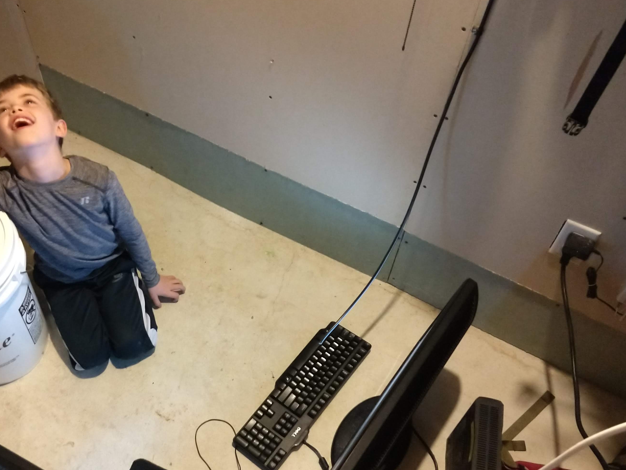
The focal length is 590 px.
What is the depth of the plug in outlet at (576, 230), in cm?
123.7
